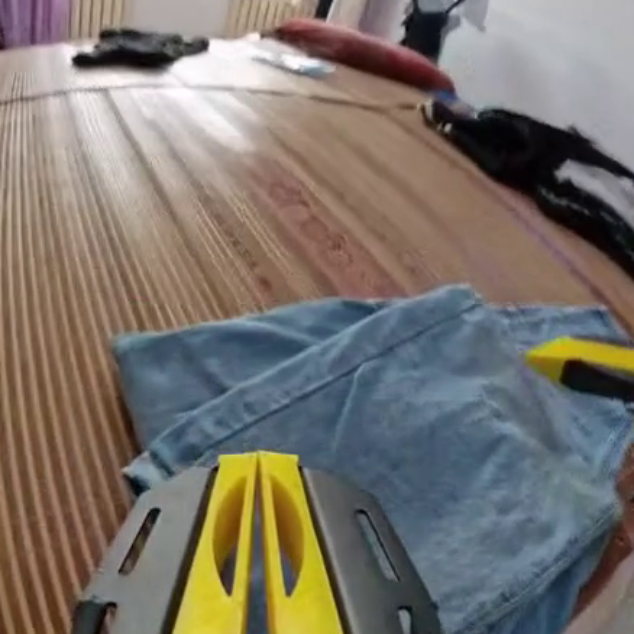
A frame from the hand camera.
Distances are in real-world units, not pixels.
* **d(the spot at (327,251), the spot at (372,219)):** 5.6 inches
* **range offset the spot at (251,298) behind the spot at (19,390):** 6.3 inches
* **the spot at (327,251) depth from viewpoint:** 20.6 inches
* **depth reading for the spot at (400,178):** 31.4 inches
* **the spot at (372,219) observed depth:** 24.7 inches
